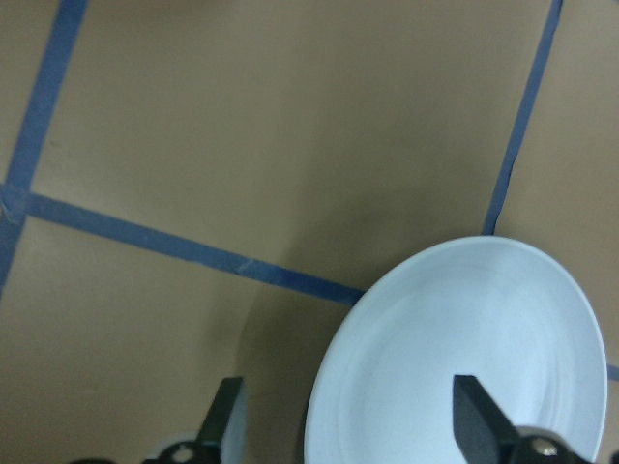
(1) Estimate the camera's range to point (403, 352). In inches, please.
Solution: The camera is 10.1 inches from point (403, 352).
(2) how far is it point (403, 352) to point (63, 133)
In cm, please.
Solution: 20.6 centimeters
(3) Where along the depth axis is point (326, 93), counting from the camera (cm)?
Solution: Close to 23.5 centimeters.
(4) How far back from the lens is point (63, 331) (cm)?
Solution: Somewhere near 20.3 centimeters.
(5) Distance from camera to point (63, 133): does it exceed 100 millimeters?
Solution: Yes.
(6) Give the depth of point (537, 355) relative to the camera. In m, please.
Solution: Close to 0.288 meters.
